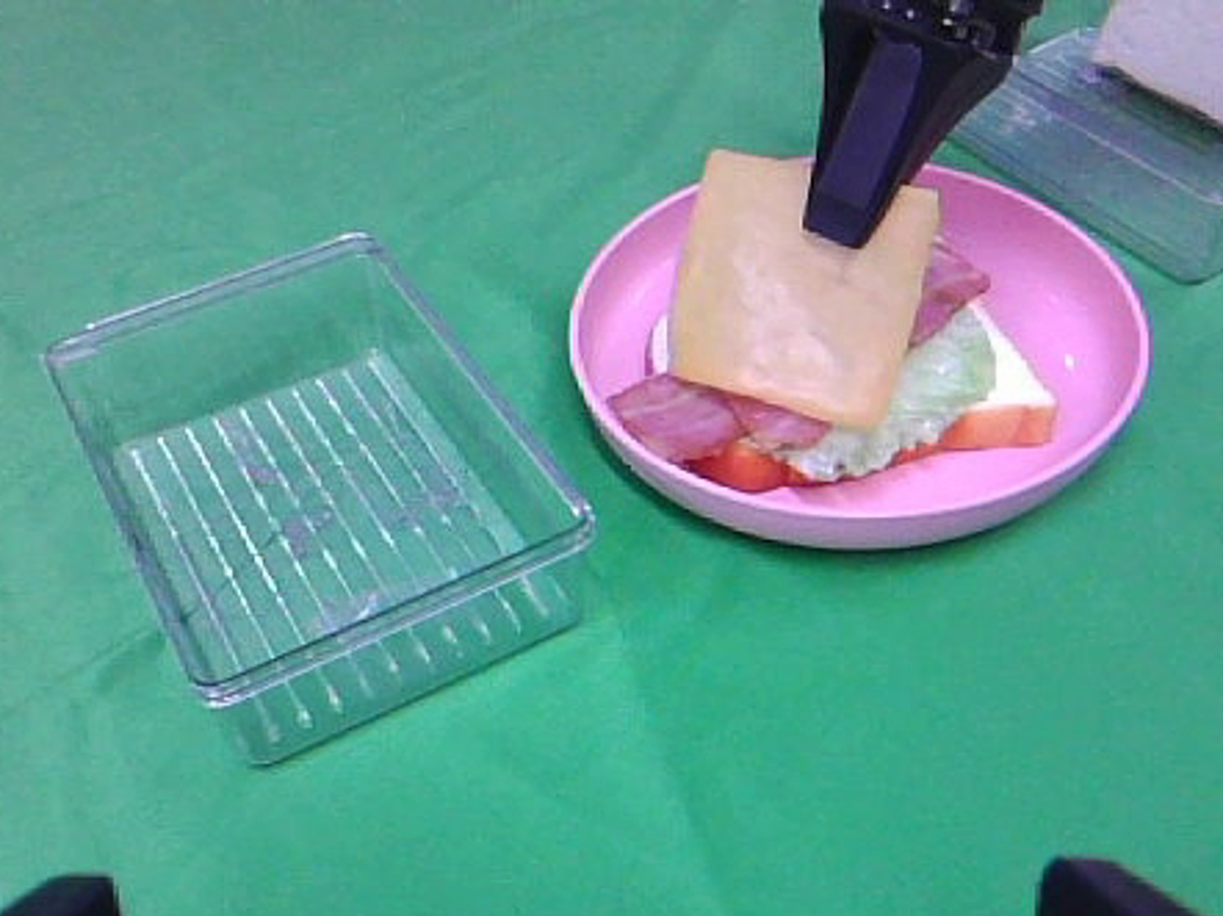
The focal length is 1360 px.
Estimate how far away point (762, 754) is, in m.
0.427
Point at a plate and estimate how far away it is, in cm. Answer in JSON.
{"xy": [1061, 297], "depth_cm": 53.4}
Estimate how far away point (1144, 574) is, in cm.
46.4
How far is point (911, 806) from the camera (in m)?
0.411
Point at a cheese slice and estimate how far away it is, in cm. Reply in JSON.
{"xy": [795, 319], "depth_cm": 48.4}
